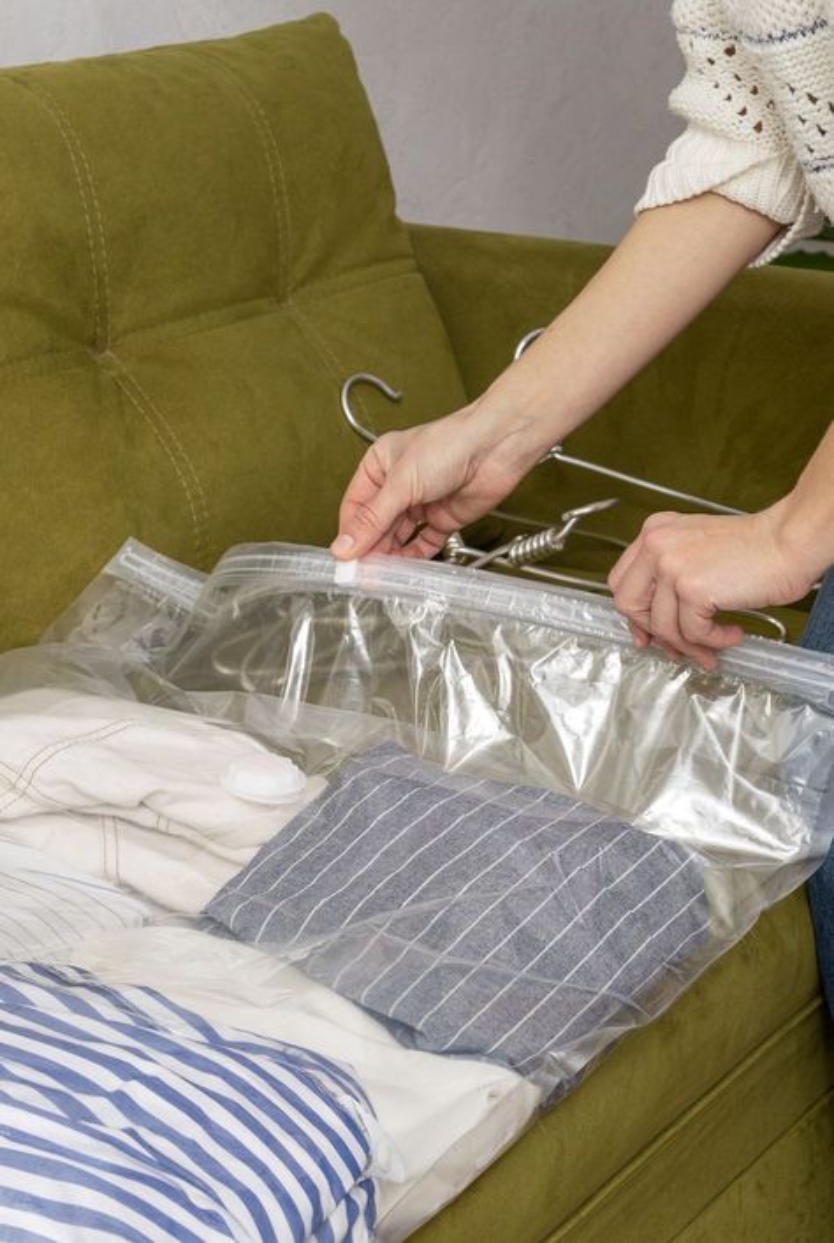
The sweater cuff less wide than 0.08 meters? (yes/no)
no
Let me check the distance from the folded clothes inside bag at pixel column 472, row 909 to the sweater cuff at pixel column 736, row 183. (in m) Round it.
0.5 meters
